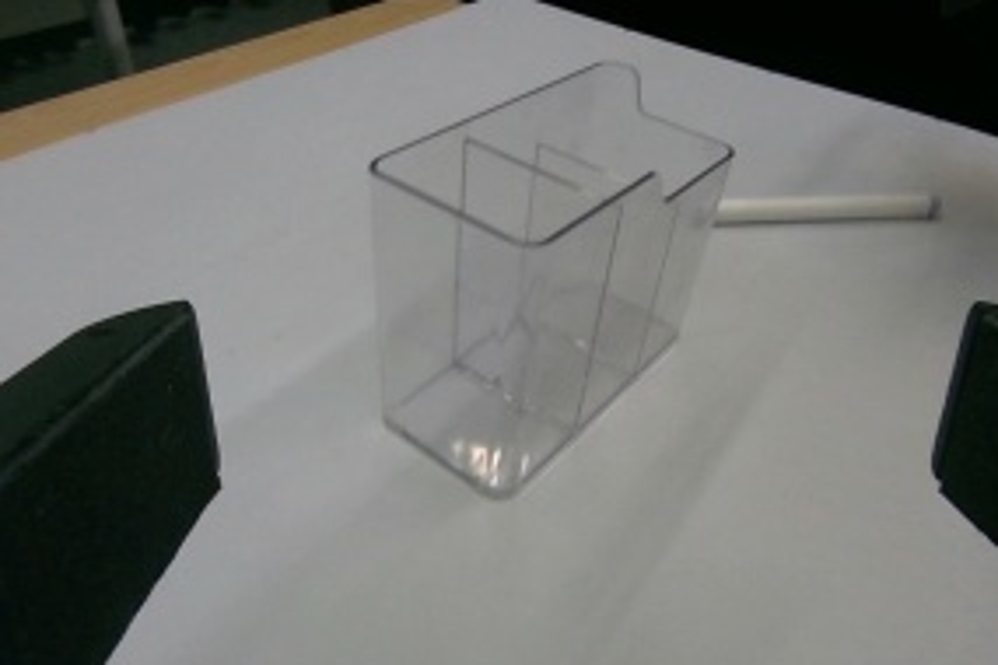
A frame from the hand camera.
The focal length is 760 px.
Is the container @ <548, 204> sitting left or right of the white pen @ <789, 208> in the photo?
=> Left
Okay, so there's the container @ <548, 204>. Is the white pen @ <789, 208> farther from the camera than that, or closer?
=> Farther
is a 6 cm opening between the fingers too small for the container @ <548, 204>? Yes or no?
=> Yes
